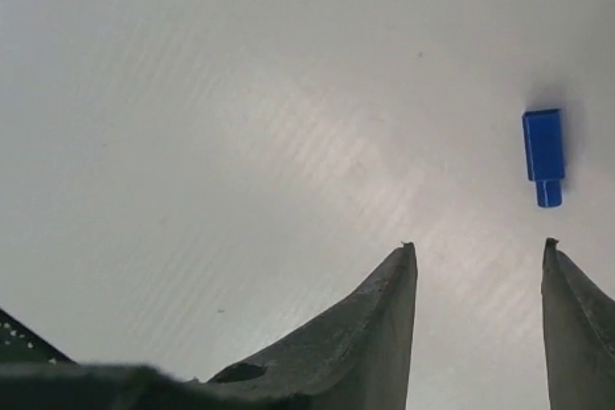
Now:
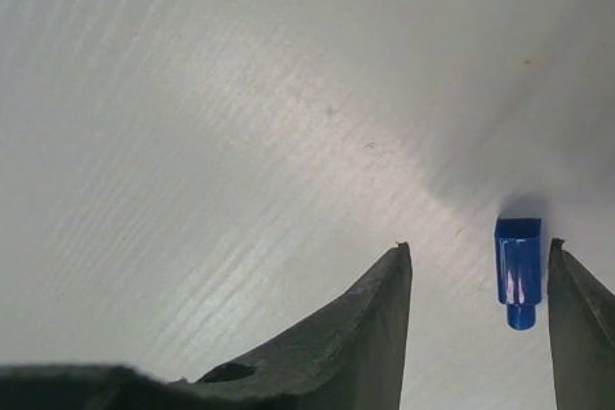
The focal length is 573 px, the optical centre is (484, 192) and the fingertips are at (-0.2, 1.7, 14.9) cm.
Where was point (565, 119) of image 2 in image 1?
[576, 13]
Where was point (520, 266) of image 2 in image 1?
[545, 142]
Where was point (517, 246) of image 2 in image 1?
[541, 122]
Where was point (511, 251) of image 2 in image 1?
[536, 129]
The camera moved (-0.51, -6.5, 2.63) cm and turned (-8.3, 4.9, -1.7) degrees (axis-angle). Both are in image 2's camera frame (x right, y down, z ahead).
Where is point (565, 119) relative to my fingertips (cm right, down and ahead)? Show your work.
Match in image 1: (576, 13)
Lens distortion: small
Without the rotation = (576, 13) rotated by (8.3, -4.9, 1.7) degrees = (537, -78)
Disparity in y = -78 - 119 = -197 px
Pixels from centre = -78 - 192 = -270 px
Depth = (focal length * move down - pixels from centre * move ahead) / disparity = (573 * (-6.5) - (-270) * 2.63) / (-197) = (-3724.5 - (-710.1)) / (-197) = -3014.4 / (-197) = 15.3 cm
Right of the camera = (x - centre x) * depth / focal length = (565 - 484) * 15.3 / 573 = 2.2 cm
Down from the camera = (y - centre y) * depth / focal length = (119 - 192) * 15.3 / 573 = -1.9 cm
From the fingertips = (right, down, depth) - fingertips = (2.2, -1.9, 15.3) - (-0.2, 1.7, 14.9) = (2.4, -3.6, 0.4) cm
Is that point where the fingertips would close? no
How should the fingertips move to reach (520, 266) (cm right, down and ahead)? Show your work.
Match in image 1: (545, 142)
Lens distortion: small
Without the rotation = (545, 142) rotated by (8.3, -4.9, 1.7) degrees = (499, 58)
Disparity in y = 58 - 266 = -208 px
Pixels from centre = 58 - 192 = -134 px
Depth = (focal length * move down - pixels from centre * move ahead) / disparity = (573 * (-6.5) - (-134) * 2.63) / (-208) = (-3724.5 - (-352.42)) / (-208) = -3372.08 / (-208) = 16.2 cm
Right of the camera = (x - centre x) * depth / focal length = (520 - 484) * 16.2 / 573 = 1.0 cm
Down from the camera = (y - centre y) * depth / focal length = (266 - 192) * 16.2 / 573 = 2.1 cm
From the fingertips = (right, down, depth) - fingertips = (1.0, 2.1, 16.2) - (-0.2, 1.7, 14.9) = (1.2, 0.4, 1.3) cm
Is that point where the fingertips would close? maybe
